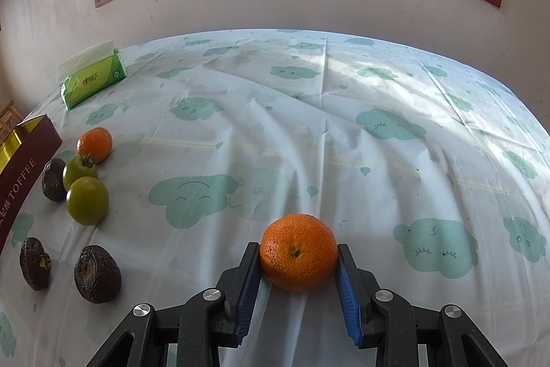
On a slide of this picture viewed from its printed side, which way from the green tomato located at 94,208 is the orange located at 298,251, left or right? right
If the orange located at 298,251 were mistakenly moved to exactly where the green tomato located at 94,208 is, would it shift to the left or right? left
